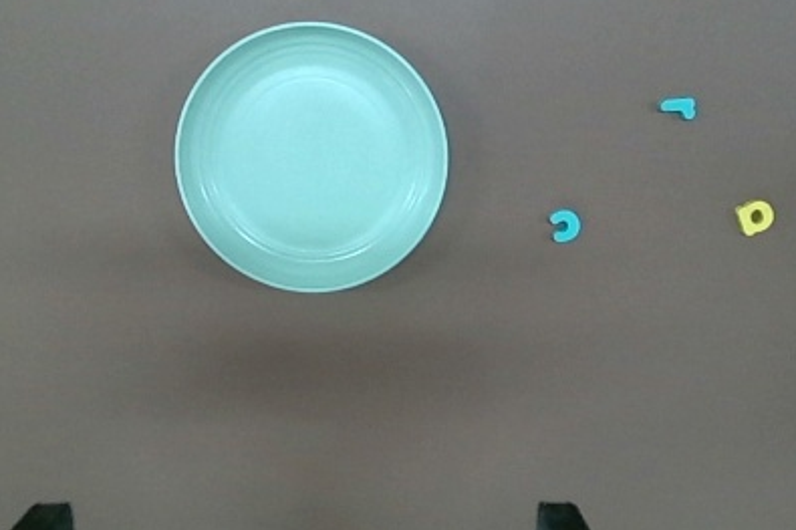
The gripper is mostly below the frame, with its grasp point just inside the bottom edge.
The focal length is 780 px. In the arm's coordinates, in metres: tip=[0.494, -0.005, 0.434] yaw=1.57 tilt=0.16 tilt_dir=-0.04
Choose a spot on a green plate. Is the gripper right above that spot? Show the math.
Green plate: pixel (309, 158)
Going straight down, the gripper lands at: (346, 165)
Gap right in the image ≈ -0.027 m
Gap up in the image ≈ 0.006 m
Image right, in the arm's axes = (cos(yaw), sin(yaw)) = (cos(1.57), sin(1.57)) = (0.001, 1.000)
Image up, in the arm's axes = (-sin(yaw), cos(yaw)) = (-1.000, 0.001)
Move = gap right * image right + gap up * image up = -0.027 * (0.001, 1.000) + 0.006 * (-1.000, 0.001) = (-0.006, -0.027) m
Target = tip + move = (0.494, -0.005) + (-0.006, -0.027) = (0.488, -0.032) m
Distance to move = sqrt((-0.006)^2 + (-0.027)^2) = 0.028 m
Lined up (within 0.02 m)? 0.028 >= 0.02, so no
